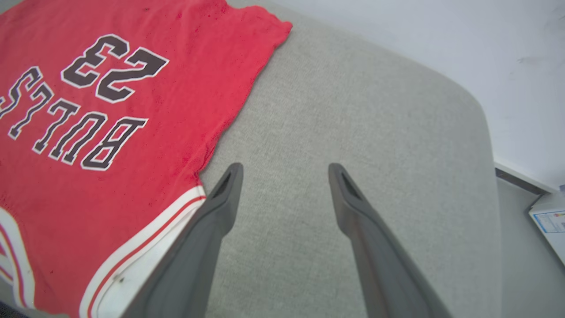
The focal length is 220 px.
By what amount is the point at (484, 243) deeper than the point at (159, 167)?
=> Around 40 mm
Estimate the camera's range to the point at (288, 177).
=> Around 236 mm
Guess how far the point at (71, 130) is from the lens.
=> Around 215 mm
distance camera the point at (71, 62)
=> Around 241 mm
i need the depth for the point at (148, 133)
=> Around 226 mm
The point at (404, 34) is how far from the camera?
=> Around 470 mm
